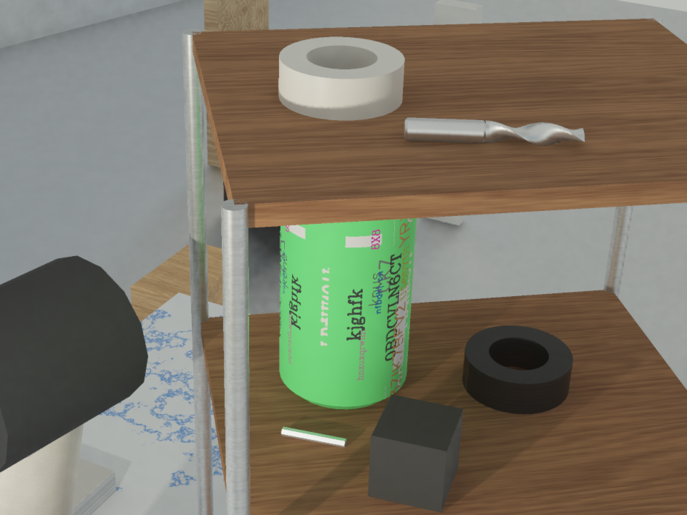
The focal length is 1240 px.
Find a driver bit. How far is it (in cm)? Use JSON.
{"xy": [313, 437], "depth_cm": 61.6}
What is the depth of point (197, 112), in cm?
65.3
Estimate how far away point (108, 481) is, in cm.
110.9
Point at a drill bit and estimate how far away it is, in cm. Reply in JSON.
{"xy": [486, 131], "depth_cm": 51.6}
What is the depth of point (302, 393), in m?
0.640
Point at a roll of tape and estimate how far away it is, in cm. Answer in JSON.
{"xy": [517, 384], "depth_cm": 63.6}
